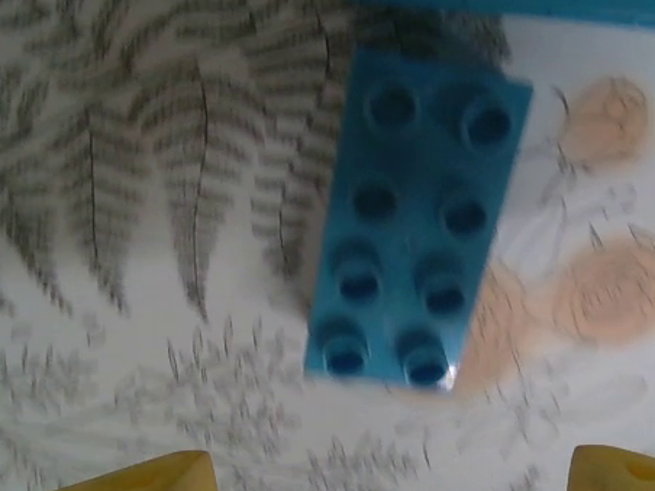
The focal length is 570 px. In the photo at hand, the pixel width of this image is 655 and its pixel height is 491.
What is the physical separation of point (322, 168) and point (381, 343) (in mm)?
38

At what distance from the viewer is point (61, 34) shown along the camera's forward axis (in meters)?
0.113

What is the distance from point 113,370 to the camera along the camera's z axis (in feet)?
0.458

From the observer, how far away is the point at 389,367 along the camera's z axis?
112 mm

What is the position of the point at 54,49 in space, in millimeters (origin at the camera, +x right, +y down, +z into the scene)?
(-52, -37, 114)

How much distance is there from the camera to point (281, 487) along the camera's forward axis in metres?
0.151

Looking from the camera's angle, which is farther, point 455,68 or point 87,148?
point 87,148

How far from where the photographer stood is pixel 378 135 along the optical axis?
93mm

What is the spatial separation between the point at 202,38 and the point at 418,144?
0.157 ft

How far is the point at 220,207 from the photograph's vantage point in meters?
0.123

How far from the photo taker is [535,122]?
0.113m

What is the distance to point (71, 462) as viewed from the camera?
15.0 centimetres

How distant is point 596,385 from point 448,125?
0.085 m

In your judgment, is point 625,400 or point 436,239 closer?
point 436,239

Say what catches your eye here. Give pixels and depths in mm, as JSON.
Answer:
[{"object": "blue brick", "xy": [413, 231], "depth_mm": 101}, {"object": "floral table", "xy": [87, 136], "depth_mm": 119}]

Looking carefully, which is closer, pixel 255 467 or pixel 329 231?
pixel 329 231

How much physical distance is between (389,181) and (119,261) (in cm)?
6.7

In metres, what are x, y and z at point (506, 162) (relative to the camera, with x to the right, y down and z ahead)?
(0.031, -0.014, 0.097)
